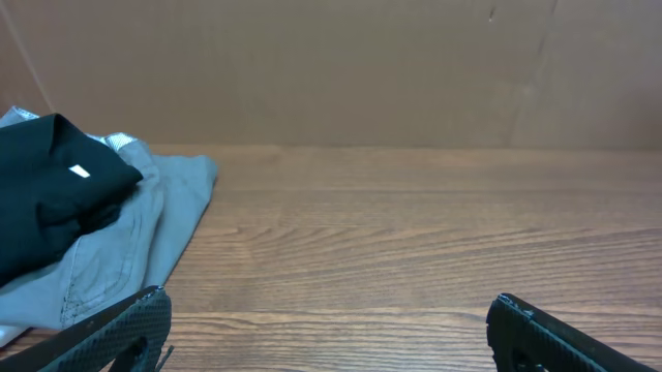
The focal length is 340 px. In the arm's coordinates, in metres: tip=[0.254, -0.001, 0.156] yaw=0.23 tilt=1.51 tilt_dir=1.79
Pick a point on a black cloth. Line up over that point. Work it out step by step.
Black cloth: pixel (58, 205)
Spot straight below the gripper: below the image
Offset right in the image ≈ -0.228 m
Offset up in the image ≈ 0.171 m
Image right, in the arm's axes = (cos(yaw), sin(yaw)) = (cos(0.23), sin(0.23)) = (0.974, 0.228)
Image up, in the arm's axes = (-sin(yaw), cos(yaw)) = (-0.228, 0.974)
Move = offset right × image right + offset up × image up = -0.228 × (0.974, 0.228) + 0.171 × (-0.228, 0.974) = (-0.261, 0.115) m
Goal = tip + move = (0.254, -0.001) + (-0.261, 0.115) = (-0.007, 0.114) m
Distance to move = √((-0.261)² + 0.115²) = 0.285 m
Lined up before the move (within 0.02 m)? 0.285 ≥ 0.02, so no
